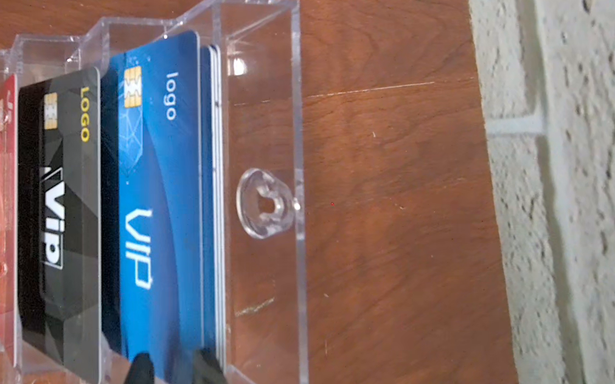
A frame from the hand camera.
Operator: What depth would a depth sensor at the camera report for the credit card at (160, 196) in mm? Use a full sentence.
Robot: The z-distance from the camera to the credit card at (160, 196) is 104 millimetres.
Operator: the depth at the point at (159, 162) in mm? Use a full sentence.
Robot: Relative to the camera, the point at (159, 162) sits at a depth of 105 millimetres.
